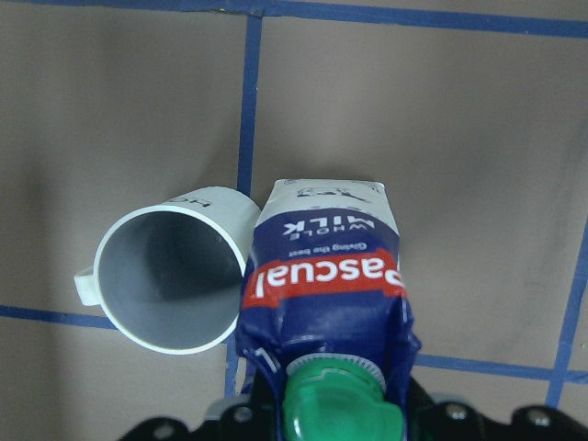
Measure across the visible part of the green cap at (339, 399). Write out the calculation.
Real size ≈ 2.8 cm
Endpoints: (285, 399), (383, 399)
Size in the image = 383 − 285 = 98 px
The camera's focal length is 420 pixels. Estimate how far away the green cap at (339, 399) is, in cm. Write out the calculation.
Distance from the camera = focal length × real size / size in the image = 420 × 2.8 / 98 = 12.0 cm
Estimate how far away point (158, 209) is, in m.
0.214
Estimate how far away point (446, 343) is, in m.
0.317
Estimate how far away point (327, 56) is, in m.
0.281
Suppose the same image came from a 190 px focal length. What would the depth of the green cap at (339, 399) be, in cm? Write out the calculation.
Distance from the camera = focal length × real size / size in the image = 190 × 2.8 / 98 = 5.4 cm
